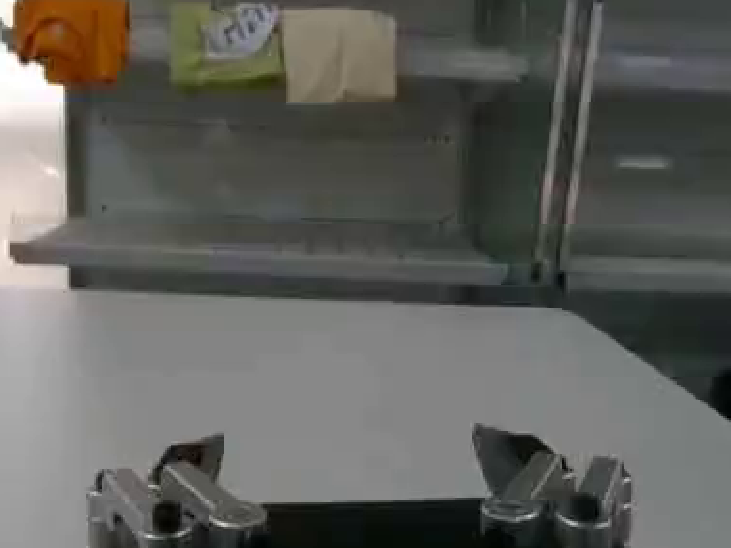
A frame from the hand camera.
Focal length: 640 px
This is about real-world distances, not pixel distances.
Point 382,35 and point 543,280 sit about 49.4 cm from each other.
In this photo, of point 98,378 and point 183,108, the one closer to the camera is point 98,378.
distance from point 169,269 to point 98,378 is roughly 75.7 cm
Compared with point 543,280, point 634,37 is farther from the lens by 39.9 cm.
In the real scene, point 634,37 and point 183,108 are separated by 103.0 cm, point to point.
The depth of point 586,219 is 153.2 cm.
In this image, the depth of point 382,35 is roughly 109.3 cm.
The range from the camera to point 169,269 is 113.9 cm.
